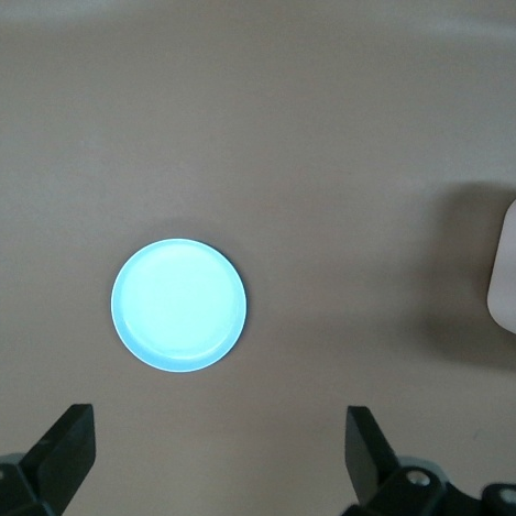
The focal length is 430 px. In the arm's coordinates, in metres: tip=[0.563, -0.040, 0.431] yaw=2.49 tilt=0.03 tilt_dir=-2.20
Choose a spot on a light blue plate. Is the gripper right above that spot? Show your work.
Light blue plate: at (178, 297)
Where the gripper would land: (240, 295)
Error right in the image ≈ -0.087 m
Error up in the image ≈ -0.002 m
Image right, in the arm's axes = (cos(yaw), sin(yaw)) = (cos(2.49), sin(2.49)) = (-0.795, 0.606)
Image up, in the arm's axes = (-sin(yaw), cos(yaw)) = (-0.606, -0.795)
Move = error right × image right + error up × image up = -0.087 × (-0.795, 0.606) + (-0.002) × (-0.606, -0.795) = (0.070, -0.051) m
Goal = tip + move = (0.563, -0.040) + (0.070, -0.051) = (0.633, -0.091) m
Length of the move = √(0.070² + (-0.051)²) = 0.087 m
Lined up (within 0.02 m)? 0.087 ≥ 0.02, so no
